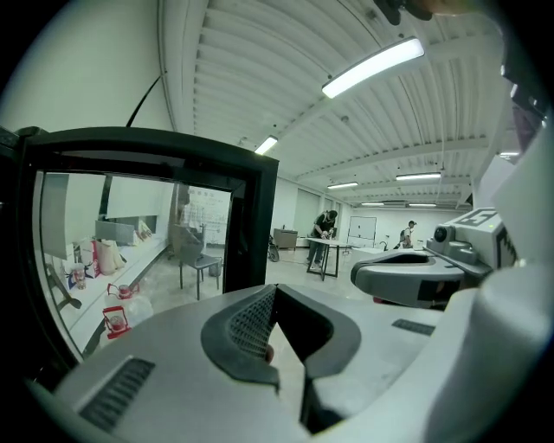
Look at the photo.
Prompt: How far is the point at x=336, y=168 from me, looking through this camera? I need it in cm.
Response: 357.6 cm

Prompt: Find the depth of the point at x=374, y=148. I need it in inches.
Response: 92.8 in

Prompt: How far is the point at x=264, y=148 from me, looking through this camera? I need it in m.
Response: 2.630 m

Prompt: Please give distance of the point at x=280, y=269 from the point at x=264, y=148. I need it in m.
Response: 2.639 m

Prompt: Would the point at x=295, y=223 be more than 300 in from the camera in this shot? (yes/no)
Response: no

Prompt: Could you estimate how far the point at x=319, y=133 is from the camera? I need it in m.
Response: 2.380 m

